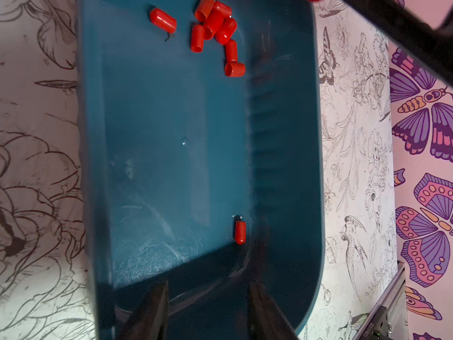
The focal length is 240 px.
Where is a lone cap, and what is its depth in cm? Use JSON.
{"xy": [240, 231], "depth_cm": 20.5}
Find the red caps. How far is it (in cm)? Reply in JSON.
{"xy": [214, 22], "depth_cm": 18.7}
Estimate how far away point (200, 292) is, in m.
0.180
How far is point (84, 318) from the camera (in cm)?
13.2
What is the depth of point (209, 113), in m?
0.190
